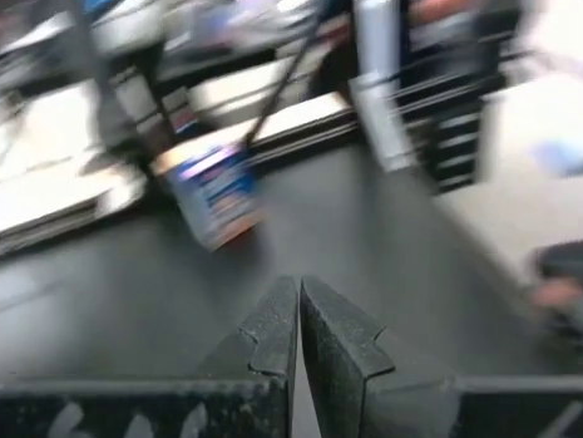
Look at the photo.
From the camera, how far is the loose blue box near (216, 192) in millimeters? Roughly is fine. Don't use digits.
Five hundred eight millimetres
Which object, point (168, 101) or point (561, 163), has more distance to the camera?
Point (168, 101)
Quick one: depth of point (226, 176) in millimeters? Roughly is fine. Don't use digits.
Five hundred six millimetres
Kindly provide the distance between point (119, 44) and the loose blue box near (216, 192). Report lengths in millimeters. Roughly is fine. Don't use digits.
Six hundred twenty-four millimetres
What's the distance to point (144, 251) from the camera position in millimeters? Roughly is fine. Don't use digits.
Five hundred seventy-one millimetres
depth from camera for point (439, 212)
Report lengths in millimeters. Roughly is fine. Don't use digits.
Five hundred twenty-six millimetres
